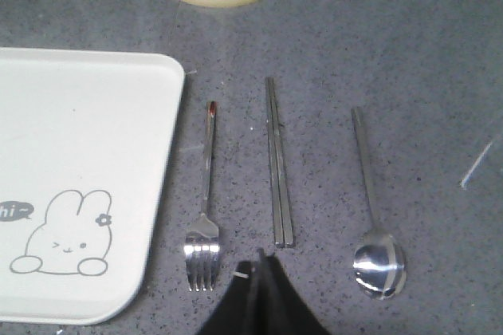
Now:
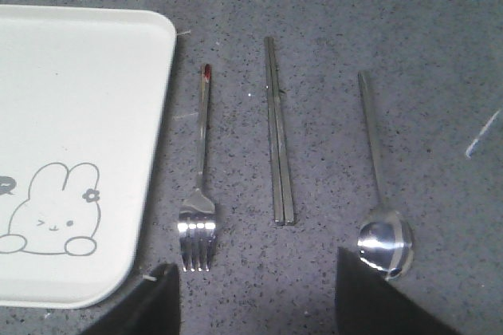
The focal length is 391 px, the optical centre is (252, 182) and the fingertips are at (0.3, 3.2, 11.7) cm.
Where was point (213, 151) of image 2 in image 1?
[218, 179]
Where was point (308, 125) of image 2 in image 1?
[305, 156]
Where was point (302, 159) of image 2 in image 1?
[300, 186]
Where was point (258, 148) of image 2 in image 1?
[259, 177]
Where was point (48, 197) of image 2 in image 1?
[63, 221]
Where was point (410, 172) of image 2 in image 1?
[402, 199]
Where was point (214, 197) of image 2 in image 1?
[218, 221]
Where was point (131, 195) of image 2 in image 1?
[140, 220]
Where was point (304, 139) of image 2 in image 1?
[302, 168]
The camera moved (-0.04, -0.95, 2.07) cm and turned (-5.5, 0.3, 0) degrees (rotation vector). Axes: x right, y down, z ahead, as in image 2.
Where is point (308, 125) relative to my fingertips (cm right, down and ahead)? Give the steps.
In image 1: (305, 156)
Lens distortion: small
With the camera's turn undone = (305, 156) rotated by (5.5, -0.3, 0) degrees = (303, 118)
Parallax in y = 118 - 125 = -7 px, too small to triangulate
Depth by eye ≈ 31.7 cm
Right of the camera = (x - centre x) * depth / focal length = (308 - 252) * 31.7 / 391 = 4.5 cm
Down from the camera = (y - centre y) * depth / focal length = (125 - 182) * 31.7 / 391 = -4.6 cm
From the fingertips = (right, down, depth) - fingertips = (4.5, -4.6, 31.7) - (0.3, 3.2, 11.7) = (4.2, -7.8, 20.0) cm
Between the fingers? no
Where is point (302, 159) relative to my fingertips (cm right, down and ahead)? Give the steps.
In image 1: (300, 186)
Lens distortion: small, but the parallax is too slight for a reliable depth
Depth by eye ≈ 30.0 cm
Right of the camera = (x - centre x) * depth / focal length = (302 - 252) * 30.0 / 391 = 3.8 cm
Down from the camera = (y - centre y) * depth / focal length = (159 - 182) * 30.0 / 391 = -1.8 cm
From the fingertips = (right, down, depth) - fingertips = (3.8, -1.8, 30.0) - (0.3, 3.2, 11.7) = (3.5, -5.0, 18.3) cm
Between the fingers? no
